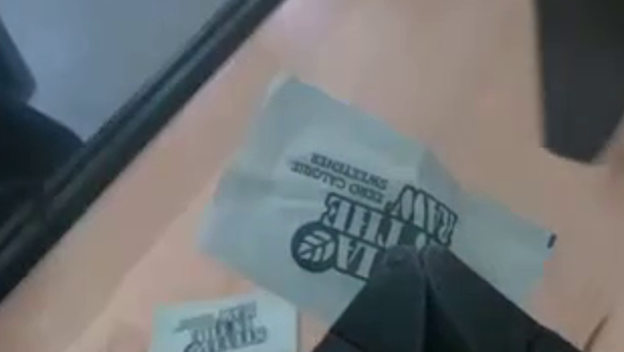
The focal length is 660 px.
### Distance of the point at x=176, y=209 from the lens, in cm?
32 centimetres from the camera.

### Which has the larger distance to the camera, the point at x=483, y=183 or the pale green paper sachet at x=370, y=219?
The point at x=483, y=183.

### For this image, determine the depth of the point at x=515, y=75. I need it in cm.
The point at x=515, y=75 sits about 33 centimetres away.

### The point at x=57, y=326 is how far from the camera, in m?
Looks like 0.29 metres.

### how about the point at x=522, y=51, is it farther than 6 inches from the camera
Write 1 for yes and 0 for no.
1

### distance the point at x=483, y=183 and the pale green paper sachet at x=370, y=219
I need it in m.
They're about 0.19 metres apart.

